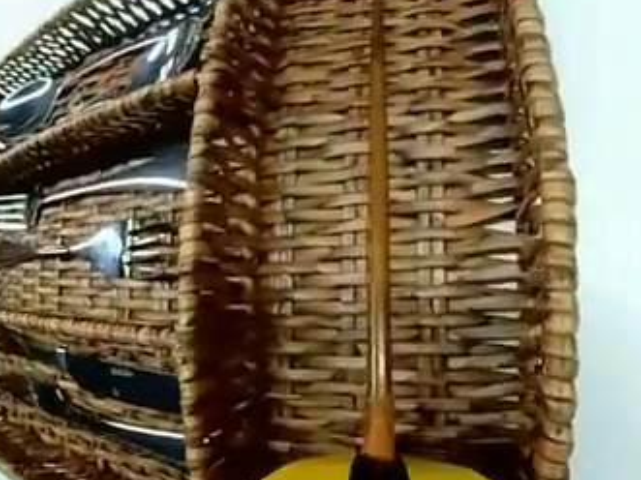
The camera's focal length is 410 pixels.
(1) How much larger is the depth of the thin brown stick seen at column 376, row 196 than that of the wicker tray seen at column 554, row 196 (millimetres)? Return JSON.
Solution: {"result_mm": 58}
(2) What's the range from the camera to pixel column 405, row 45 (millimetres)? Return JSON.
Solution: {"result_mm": 140}
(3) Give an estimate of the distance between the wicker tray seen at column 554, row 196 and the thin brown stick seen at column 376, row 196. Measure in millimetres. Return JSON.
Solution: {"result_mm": 65}
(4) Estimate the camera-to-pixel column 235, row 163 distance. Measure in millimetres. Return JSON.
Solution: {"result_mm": 130}
